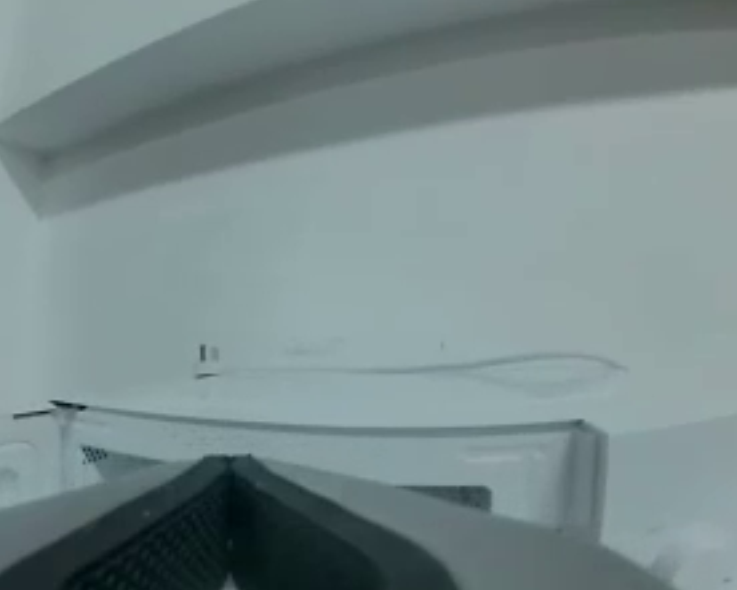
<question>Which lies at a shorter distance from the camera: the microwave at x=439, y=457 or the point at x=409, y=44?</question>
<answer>the microwave at x=439, y=457</answer>
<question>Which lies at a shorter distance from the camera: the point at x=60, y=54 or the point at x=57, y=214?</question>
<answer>the point at x=60, y=54</answer>
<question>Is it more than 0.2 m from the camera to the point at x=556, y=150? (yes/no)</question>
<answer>yes</answer>
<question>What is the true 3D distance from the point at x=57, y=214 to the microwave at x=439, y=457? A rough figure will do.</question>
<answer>roughly 0.80 m</answer>
